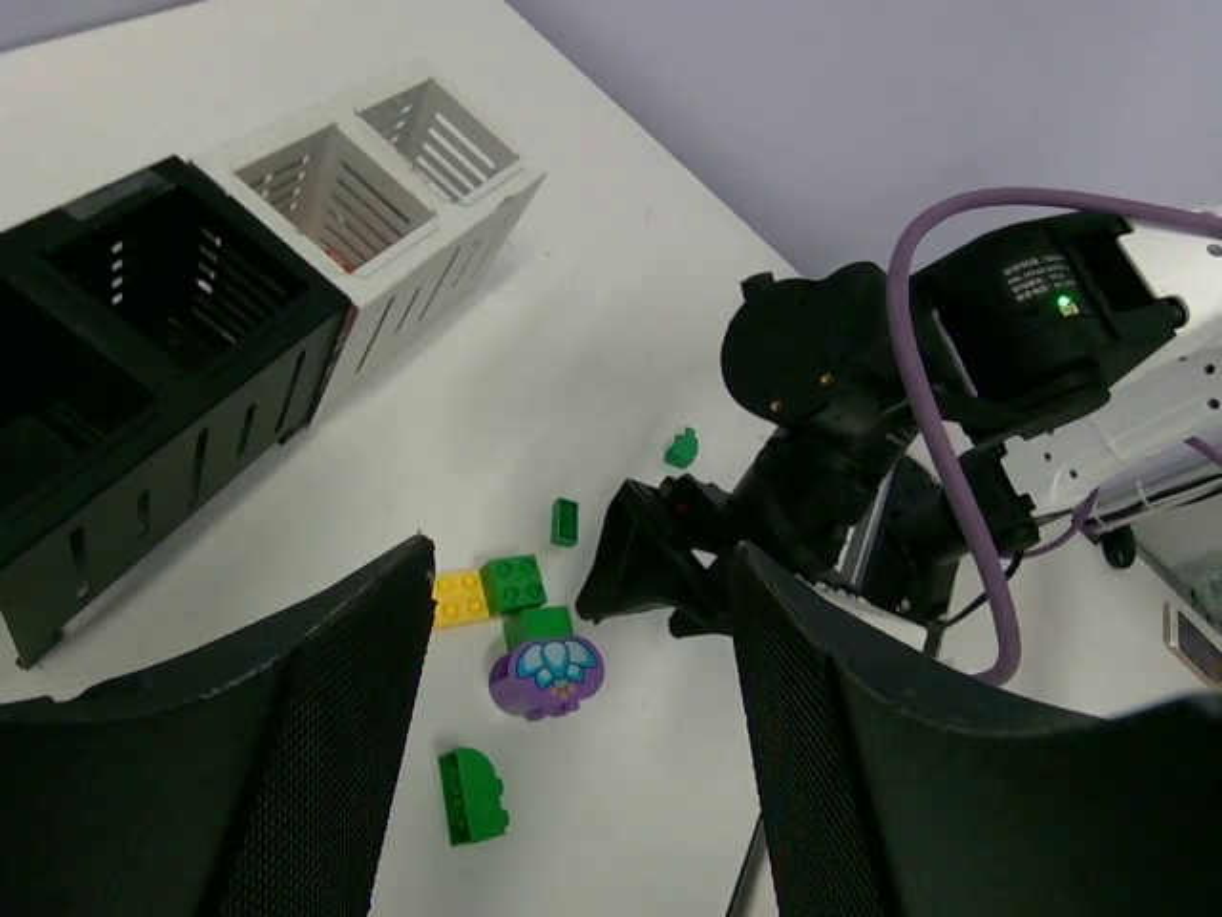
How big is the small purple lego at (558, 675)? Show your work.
Physical span ≈ 7.0 cm
Opposite edges: (489, 687), (604, 668)
Span in the image = sqrt((604 - 489)^2 + (687 - 668)^2) = 117 px
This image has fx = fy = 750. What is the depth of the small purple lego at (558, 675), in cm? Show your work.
Distance = focal length * physical span / span in the image = 750 * 7.0 / 117 = 44.9 cm
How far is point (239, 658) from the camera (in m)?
0.087
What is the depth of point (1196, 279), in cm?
30.6
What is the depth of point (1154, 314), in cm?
29.3
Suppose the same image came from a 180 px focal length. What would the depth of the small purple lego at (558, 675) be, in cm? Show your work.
Distance = focal length * physical span / span in the image = 180 * 7.0 / 117 = 10.8 cm
